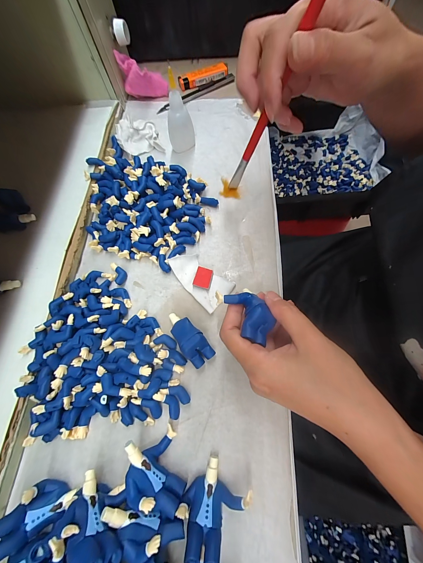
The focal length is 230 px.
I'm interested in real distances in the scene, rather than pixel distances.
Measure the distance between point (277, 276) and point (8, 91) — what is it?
46.2cm

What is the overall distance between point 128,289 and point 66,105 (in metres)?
0.315

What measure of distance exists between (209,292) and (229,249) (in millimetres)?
56

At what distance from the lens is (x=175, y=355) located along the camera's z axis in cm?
21.1

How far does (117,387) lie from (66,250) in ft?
0.516

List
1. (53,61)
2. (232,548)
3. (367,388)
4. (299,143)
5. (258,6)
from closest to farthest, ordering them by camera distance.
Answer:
1. (367,388)
2. (232,548)
3. (53,61)
4. (258,6)
5. (299,143)

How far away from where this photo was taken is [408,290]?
0.174 m

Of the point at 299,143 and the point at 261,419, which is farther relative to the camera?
the point at 299,143

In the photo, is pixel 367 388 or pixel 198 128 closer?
pixel 367 388

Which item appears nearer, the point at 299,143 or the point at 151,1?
the point at 151,1

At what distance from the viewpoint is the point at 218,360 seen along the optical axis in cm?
21.3

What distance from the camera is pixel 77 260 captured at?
0.255m

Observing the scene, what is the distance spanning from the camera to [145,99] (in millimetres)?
365

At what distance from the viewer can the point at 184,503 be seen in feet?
0.528

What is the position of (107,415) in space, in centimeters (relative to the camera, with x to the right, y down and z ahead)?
(-9.2, 11.9, 19.8)

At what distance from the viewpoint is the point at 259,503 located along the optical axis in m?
0.171

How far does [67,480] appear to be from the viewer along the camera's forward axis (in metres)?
0.183

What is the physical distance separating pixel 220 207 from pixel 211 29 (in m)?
0.318

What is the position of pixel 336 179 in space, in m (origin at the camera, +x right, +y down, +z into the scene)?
(0.314, -0.257, 0.569)

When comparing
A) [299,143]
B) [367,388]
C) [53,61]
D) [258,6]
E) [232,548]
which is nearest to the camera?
[367,388]

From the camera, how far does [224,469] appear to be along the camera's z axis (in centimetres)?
18.0

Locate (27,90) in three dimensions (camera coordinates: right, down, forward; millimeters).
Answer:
(-265, -276, 330)

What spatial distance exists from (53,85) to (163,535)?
1.704 ft
